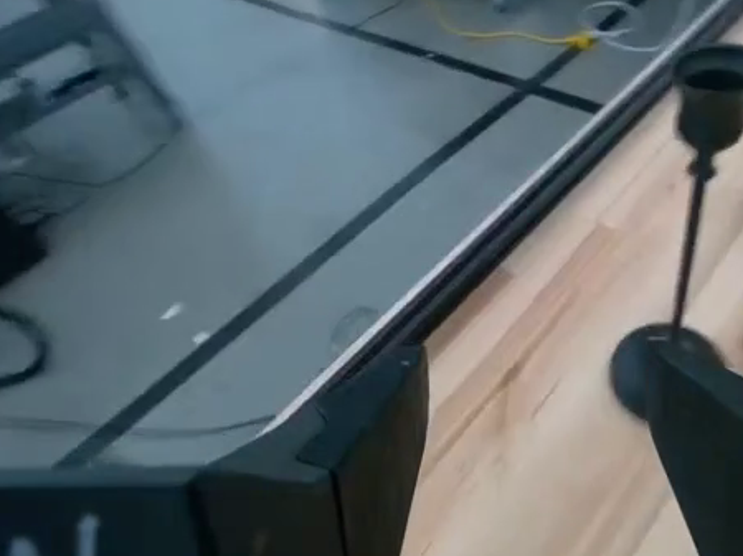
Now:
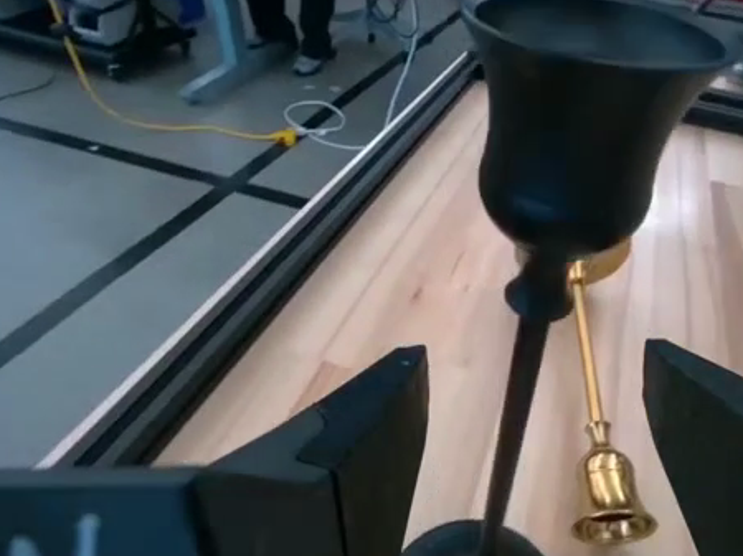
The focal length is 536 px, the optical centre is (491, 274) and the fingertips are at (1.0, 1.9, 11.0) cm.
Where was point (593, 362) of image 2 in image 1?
out of view
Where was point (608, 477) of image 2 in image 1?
out of view
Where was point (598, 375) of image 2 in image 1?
out of view
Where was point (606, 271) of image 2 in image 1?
out of view
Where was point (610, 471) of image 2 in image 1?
out of view
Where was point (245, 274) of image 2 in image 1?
[541, 175]
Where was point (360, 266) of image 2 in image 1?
[632, 162]
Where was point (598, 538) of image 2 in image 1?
out of view
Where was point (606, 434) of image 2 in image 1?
out of view
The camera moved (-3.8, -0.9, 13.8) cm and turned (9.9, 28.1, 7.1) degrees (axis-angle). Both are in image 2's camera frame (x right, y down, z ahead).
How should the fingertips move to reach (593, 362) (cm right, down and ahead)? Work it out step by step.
Same point in image 1: out of view, so can't triangulate
Estimated depth ≈ 28.1 cm
Right of the camera = (x − centre x) × depth ÷ focal length = (593 − 491) × 28.1 ÷ 536 = 5.3 cm
Down from the camera = (y − centre y) × depth ÷ focal length = (362 − 274) × 28.1 ÷ 536 = 4.6 cm
Offset = (right, down, depth) − fingertips = (5.3, 4.6, 28.1) − (1.0, 1.9, 11.0) = (4.3, 2.7, 17.1) cm
Between the fingers? no
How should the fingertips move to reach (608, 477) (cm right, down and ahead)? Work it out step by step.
Same point in image 1: out of view, so can't triangulate
Estimated depth ≈ 22.3 cm
Right of the camera = (x − centre x) × depth ÷ focal length = (608 − 491) × 22.3 ÷ 536 = 4.9 cm
Down from the camera = (y − centre y) × depth ÷ focal length = (477 − 274) × 22.3 ÷ 536 = 8.4 cm
Offset = (right, down, depth) − fingertips = (4.9, 8.4, 22.3) − (1.0, 1.9, 11.0) = (3.9, 6.5, 11.3) cm
Between the fingers? no
